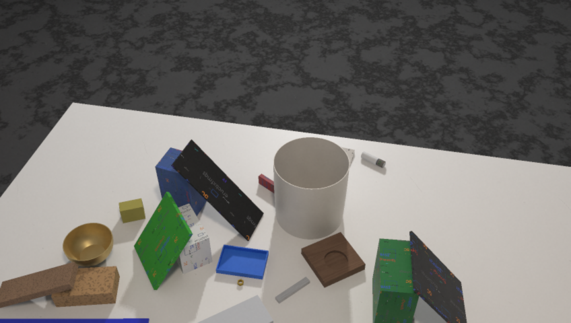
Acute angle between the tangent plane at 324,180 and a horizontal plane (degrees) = 88 degrees
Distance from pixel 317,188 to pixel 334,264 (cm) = 13.8 cm
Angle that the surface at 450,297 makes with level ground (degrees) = 51 degrees
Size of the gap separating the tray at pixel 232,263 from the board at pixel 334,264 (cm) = 5.5 cm
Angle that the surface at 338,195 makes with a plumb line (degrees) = 1 degree
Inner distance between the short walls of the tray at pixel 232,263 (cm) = 7.5 cm
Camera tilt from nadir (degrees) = 47 degrees
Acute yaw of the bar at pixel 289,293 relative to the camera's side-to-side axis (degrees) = 38 degrees
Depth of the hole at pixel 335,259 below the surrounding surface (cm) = 0.6 cm
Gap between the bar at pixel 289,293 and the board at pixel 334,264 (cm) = 1.6 cm
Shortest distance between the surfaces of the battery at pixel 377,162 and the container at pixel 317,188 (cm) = 11.9 cm
